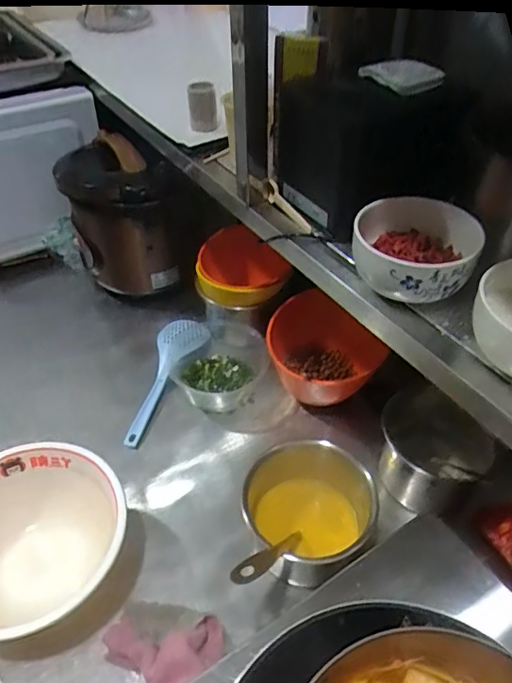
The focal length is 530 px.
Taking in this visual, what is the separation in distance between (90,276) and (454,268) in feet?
2.190

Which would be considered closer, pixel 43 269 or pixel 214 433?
pixel 214 433

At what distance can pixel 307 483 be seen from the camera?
1.978 ft

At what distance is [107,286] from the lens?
35.35 inches

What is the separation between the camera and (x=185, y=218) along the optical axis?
2.737 ft

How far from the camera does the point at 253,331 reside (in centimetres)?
82.1

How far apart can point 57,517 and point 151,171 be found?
18.13 inches

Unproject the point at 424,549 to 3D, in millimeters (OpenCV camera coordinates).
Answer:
(155, 191, 486)

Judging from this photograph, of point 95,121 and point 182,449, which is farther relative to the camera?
point 95,121

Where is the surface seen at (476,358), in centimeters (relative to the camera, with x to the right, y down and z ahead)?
(18.0, 1.4, 43.2)

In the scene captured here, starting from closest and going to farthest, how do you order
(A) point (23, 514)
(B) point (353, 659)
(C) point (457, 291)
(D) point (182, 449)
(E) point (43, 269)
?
(B) point (353, 659)
(C) point (457, 291)
(A) point (23, 514)
(D) point (182, 449)
(E) point (43, 269)

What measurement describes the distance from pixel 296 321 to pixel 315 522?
31.3 centimetres

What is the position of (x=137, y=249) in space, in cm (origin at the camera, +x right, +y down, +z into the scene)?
(-18.8, -14.5, 83.9)

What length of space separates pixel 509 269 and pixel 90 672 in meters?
0.531

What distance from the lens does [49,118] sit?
0.840 metres

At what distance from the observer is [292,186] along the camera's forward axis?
580 mm

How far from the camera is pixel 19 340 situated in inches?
34.49

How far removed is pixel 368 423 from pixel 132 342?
1.243 feet

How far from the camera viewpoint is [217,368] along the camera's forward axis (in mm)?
787

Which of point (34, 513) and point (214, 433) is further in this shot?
point (214, 433)

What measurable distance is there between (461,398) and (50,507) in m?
0.491

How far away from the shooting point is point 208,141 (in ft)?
2.308

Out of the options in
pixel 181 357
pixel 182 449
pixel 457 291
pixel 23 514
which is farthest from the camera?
pixel 181 357
